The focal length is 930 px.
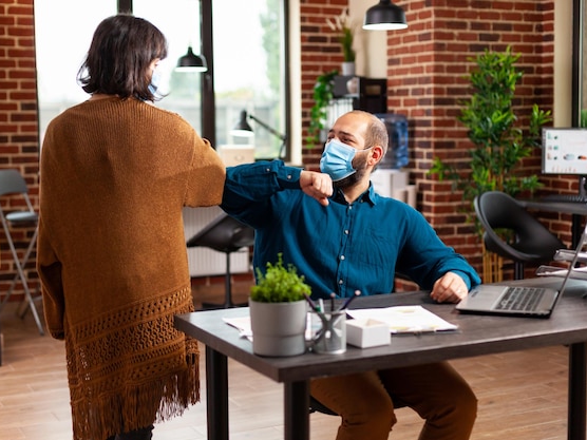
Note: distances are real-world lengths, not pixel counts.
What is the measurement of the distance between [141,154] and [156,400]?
65 centimetres

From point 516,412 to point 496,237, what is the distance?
4.64 ft

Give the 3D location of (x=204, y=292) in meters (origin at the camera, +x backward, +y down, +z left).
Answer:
(-7.28, 0.57, 0.70)

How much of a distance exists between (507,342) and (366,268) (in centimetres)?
77

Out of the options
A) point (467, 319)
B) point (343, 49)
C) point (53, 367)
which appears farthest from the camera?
point (343, 49)

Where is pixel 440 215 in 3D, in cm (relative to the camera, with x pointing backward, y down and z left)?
(-623, -3, -98)

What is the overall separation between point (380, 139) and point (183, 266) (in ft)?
2.65

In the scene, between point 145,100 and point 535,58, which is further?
point 535,58

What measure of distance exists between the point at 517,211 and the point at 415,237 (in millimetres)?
2888

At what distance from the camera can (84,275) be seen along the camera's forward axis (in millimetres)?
2366

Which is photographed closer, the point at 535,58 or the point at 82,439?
the point at 82,439

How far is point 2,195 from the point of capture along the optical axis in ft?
21.9

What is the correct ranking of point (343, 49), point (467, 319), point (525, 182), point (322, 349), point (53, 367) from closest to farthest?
point (322, 349) < point (467, 319) < point (53, 367) < point (525, 182) < point (343, 49)

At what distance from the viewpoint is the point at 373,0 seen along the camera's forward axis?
719 cm

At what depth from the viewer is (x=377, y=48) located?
6947 millimetres

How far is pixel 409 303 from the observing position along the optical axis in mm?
2534

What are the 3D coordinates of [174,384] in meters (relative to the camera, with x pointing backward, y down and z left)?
(-2.49, 0.44, 0.32)

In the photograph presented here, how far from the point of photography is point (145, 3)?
7226mm

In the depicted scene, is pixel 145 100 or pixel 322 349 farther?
pixel 145 100

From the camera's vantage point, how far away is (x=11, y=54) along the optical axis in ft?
21.9

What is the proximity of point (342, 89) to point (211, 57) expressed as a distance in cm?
117

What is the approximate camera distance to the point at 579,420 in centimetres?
277

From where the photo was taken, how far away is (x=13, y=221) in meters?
6.21
